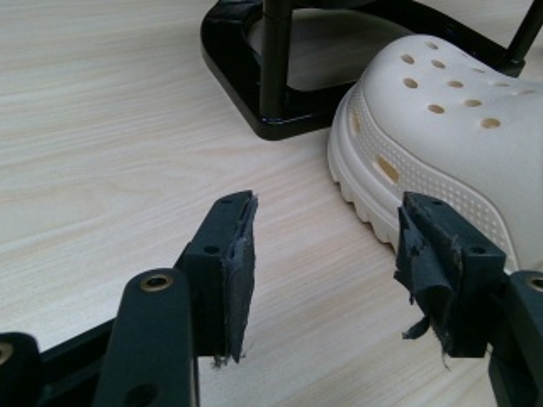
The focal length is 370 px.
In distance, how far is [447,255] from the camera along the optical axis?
3.06 inches

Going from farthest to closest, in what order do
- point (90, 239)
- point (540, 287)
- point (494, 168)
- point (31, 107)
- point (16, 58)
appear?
point (16, 58), point (31, 107), point (90, 239), point (494, 168), point (540, 287)

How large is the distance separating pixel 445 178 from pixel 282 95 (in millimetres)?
117

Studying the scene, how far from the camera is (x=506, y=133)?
0.139m

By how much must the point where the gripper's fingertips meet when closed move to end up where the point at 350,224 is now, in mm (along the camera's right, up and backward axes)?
(26, -5, -90)

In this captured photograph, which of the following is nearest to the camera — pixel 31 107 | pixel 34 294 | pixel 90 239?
pixel 34 294

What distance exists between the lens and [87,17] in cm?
35.1

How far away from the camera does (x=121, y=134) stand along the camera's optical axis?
24.1 cm

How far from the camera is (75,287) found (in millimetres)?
170

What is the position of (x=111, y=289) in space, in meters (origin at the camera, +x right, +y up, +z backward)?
(-0.072, -0.039, -0.170)

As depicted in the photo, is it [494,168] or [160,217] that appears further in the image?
[160,217]

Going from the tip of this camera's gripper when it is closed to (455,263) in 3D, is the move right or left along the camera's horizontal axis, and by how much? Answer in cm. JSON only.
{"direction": "right", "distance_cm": 2.0}

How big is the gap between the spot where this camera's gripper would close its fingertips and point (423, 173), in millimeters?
73

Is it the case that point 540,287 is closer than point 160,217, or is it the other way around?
point 540,287

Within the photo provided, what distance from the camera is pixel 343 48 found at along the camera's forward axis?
34.2 centimetres

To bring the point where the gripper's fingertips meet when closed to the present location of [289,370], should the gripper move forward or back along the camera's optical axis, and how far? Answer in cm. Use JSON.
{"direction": "forward", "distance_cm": 3.7}

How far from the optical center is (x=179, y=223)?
197 millimetres

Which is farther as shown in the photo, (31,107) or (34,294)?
(31,107)

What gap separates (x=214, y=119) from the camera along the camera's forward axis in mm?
258

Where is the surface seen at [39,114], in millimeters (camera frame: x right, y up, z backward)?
(-152, 59, -251)

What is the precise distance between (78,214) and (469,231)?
0.186 m

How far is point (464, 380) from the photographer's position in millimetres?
147

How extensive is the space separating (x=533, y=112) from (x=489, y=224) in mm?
47

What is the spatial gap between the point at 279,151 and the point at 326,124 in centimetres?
4.4

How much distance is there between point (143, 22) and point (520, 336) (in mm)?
384

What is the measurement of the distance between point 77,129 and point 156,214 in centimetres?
9.3

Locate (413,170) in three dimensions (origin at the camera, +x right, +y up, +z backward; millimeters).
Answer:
(65, 15, -165)
